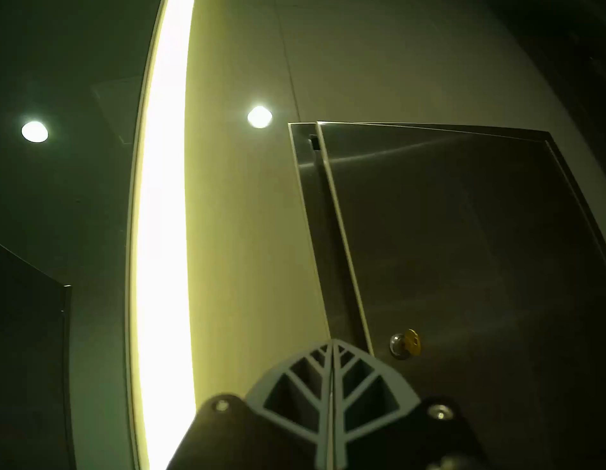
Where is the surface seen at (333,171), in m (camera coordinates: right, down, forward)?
(0.033, -0.071, 0.344)

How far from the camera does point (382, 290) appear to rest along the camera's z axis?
279mm

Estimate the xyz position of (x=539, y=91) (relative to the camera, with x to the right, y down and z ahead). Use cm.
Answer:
(44.3, -28.1, 51.3)

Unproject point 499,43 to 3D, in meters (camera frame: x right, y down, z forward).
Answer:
(0.396, -0.404, 0.565)

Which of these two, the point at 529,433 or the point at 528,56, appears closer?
the point at 529,433

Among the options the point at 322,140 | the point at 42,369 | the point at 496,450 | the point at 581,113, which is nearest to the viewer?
the point at 496,450

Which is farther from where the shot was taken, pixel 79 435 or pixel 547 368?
pixel 79 435

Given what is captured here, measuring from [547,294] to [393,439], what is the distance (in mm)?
359

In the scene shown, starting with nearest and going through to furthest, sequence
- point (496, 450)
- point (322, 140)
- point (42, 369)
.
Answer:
point (496, 450) < point (322, 140) < point (42, 369)

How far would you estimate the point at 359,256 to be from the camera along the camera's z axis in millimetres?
292

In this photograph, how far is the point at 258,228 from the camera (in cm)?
32.0

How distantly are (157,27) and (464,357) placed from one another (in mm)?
514

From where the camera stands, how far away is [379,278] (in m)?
0.28

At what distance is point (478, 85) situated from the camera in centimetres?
48.0

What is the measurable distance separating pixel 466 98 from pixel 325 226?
339mm

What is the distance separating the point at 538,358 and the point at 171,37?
1.989 ft

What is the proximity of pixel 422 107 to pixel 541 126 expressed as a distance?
0.23 m

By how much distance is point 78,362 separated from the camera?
3.073ft

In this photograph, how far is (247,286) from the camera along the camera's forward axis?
292mm

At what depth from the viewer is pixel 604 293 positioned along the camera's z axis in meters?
0.33

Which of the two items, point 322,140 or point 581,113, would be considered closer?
point 322,140

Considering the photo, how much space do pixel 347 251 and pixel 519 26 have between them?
30.59 inches

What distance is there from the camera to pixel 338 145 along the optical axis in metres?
0.37
